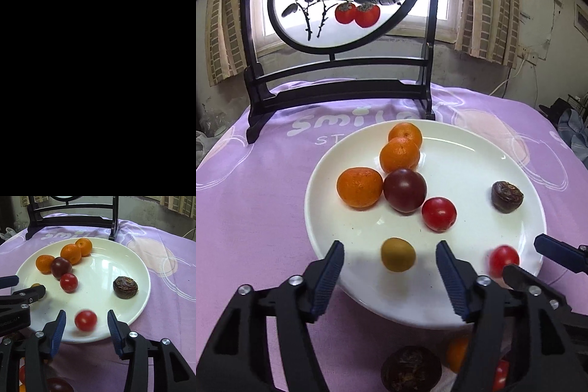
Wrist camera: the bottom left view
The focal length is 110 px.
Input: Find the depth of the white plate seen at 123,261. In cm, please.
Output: 23.5
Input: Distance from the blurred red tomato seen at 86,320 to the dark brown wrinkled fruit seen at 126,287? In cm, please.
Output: 7.9
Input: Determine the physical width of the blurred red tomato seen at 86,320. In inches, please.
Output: 1.1
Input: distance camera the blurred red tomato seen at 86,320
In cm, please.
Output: 13.6
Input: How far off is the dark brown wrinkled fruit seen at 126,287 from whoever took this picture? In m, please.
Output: 0.168
